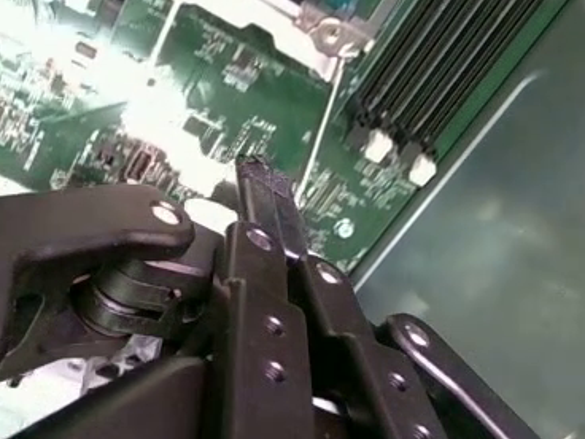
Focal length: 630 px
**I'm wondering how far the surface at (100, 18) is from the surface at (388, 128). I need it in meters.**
It comes to 0.108 m.

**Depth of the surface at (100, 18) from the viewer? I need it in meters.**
0.211 m, roughly.

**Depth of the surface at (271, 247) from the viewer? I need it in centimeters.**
Maybe 12.8 cm.

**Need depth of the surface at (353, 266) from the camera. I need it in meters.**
Around 0.279 m.

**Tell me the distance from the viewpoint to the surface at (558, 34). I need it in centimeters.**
The camera is 23.3 cm from the surface at (558, 34).

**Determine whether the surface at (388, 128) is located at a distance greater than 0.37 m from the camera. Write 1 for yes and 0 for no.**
0

